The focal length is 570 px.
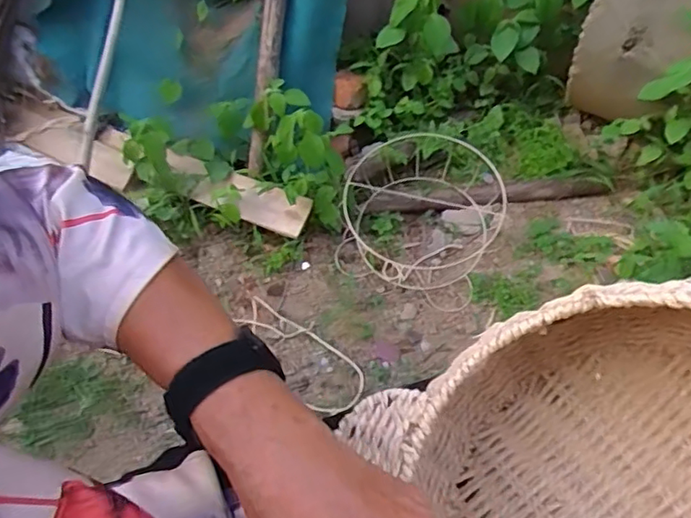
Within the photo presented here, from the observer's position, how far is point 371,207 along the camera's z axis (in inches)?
45.39

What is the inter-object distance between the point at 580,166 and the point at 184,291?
1042 millimetres

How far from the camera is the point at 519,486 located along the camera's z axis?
41.0 centimetres

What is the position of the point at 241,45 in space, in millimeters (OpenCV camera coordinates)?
(-218, -449, 1198)

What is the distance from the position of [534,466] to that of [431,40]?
37.00 inches

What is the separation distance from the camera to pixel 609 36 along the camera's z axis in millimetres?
1032

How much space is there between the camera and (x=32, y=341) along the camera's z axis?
28.4 cm

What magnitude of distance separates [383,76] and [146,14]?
51.5cm

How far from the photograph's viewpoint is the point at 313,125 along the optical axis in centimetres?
99.1

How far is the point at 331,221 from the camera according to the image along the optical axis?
1.08 m

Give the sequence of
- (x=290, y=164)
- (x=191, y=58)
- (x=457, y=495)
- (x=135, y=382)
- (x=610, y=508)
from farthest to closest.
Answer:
(x=191, y=58) > (x=290, y=164) > (x=135, y=382) > (x=457, y=495) > (x=610, y=508)

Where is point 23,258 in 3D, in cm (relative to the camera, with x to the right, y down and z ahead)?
(-15.7, 0.0, 27.8)

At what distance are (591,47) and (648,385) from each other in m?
0.85

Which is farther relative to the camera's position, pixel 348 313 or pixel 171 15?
pixel 171 15

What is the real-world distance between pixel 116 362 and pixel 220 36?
2.258 ft

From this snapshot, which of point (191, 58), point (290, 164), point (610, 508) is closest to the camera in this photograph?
point (610, 508)

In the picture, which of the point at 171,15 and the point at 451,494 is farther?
the point at 171,15

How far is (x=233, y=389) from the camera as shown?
27.8cm

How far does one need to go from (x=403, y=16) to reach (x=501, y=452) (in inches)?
36.89

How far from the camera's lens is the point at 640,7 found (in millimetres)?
990

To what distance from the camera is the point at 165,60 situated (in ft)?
4.02

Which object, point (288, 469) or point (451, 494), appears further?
point (451, 494)

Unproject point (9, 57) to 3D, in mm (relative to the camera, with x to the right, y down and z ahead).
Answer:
(-723, -434, 1229)
